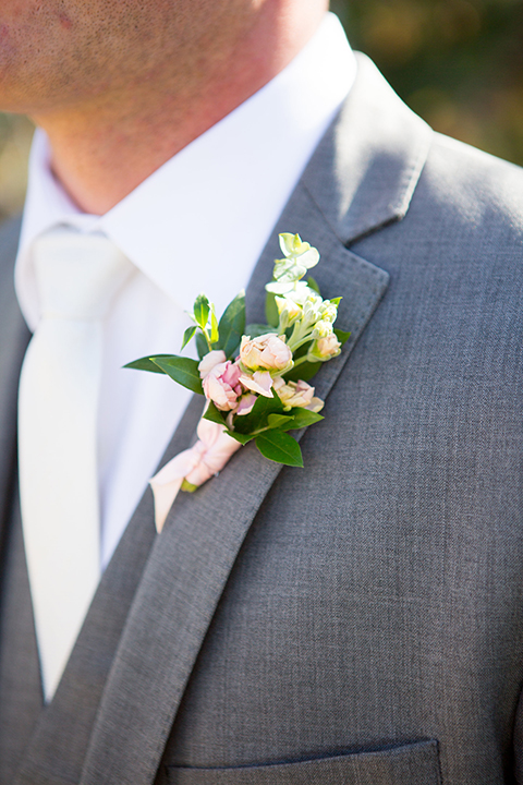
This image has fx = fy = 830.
teleop here, will the tie knot fit between the pads at 20 mm open? Answer yes or no.
No
What's the real length of the boutonniere, longest dimension?
113 mm
What's the span of the jacket pocket flap along its longest direction?
93 mm
